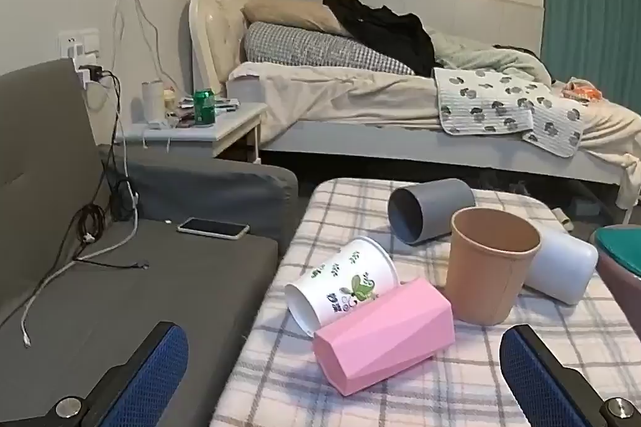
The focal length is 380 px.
Moving the brown paper cup seen at column 475, row 287 horizontally to reach the phone: right or left? -> Left.
Does the grey cup seen at column 420, row 211 have to move left or right to be centred horizontally in the picture? -> Left.
Along the camera's axes, how far is it from the brown paper cup seen at column 475, row 287 to the pale white cup seen at column 351, row 279 in each of left/right, up/down and forward/back? -> Left 11.2 cm, then up 1.2 cm, then back 1.2 cm.
i want the pink cup seen at column 389, row 335 where the brown paper cup seen at column 475, row 287 is. how far left/right, up/down and forward/back in camera terms? -> Right 8.6 cm, then up 2.0 cm, then forward 6.5 cm.
